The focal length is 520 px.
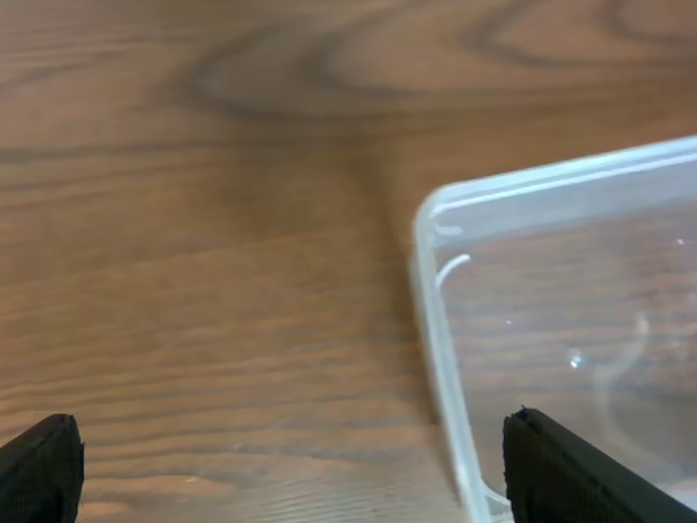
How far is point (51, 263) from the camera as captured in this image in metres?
0.310

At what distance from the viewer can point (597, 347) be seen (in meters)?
0.316

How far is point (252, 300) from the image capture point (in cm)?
31.2

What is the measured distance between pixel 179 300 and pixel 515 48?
27.4cm

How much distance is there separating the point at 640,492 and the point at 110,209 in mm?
320

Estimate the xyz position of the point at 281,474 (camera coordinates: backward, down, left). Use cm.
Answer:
(-29.6, 12.3, 3.9)

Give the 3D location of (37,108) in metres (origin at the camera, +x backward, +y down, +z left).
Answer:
(-0.328, -0.102, 0.209)

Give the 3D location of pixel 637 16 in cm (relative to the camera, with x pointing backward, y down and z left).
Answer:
(-35.6, -16.6, -19.5)

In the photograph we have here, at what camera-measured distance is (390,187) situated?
1.076 ft

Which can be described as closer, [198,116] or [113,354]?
[113,354]

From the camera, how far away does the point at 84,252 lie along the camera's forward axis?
31.2 cm

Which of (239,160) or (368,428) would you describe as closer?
(368,428)

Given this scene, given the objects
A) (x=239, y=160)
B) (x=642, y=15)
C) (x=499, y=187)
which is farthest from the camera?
(x=642, y=15)

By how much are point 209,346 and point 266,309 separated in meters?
0.041

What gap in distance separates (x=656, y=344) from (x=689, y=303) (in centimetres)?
3.4

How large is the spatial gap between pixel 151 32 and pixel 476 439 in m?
0.335

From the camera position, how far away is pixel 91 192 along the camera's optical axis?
0.319m

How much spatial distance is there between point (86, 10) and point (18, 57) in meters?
0.057

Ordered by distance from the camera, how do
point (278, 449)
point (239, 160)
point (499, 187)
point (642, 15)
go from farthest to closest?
point (642, 15) → point (239, 160) → point (278, 449) → point (499, 187)

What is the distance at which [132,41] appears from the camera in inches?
13.34

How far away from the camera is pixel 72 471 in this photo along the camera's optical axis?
8.4cm

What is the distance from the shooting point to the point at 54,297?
307 millimetres
